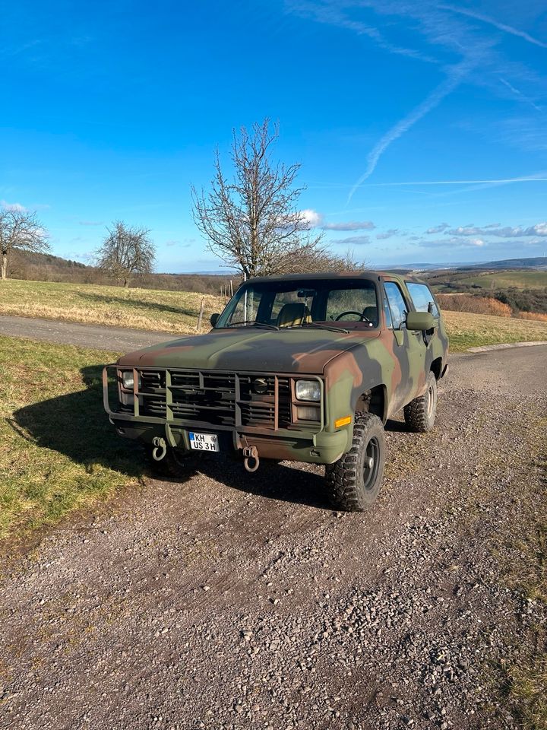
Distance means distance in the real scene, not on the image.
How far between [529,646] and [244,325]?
369cm

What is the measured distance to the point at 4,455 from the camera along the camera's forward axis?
530 cm

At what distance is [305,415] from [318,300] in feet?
6.50

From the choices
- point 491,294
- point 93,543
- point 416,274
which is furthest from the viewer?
point 491,294

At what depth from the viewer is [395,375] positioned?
4.92 metres

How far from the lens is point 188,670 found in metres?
2.52

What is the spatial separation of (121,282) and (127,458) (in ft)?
167

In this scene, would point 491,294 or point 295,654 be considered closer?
point 295,654

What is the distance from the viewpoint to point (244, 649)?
2.67m

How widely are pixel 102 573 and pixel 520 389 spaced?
866 cm

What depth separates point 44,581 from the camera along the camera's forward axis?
3.29m

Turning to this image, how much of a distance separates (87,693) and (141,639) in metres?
0.40

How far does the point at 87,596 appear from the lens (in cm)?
314

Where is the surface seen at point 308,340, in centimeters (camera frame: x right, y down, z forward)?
(29, -21, 438)

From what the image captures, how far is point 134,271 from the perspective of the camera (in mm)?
53531

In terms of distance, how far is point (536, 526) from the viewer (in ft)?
13.2

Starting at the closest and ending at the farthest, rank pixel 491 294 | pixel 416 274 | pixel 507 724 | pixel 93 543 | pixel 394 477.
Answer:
pixel 507 724, pixel 93 543, pixel 394 477, pixel 416 274, pixel 491 294

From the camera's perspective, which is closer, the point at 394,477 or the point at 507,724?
the point at 507,724

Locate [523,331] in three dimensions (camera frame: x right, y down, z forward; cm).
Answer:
(1243, -168, 2592)

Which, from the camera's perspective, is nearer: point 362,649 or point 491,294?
point 362,649

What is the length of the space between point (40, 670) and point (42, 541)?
138cm

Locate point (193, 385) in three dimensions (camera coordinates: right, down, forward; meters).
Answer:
(-0.63, 0.16, 4.08)

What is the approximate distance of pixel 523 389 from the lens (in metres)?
9.80
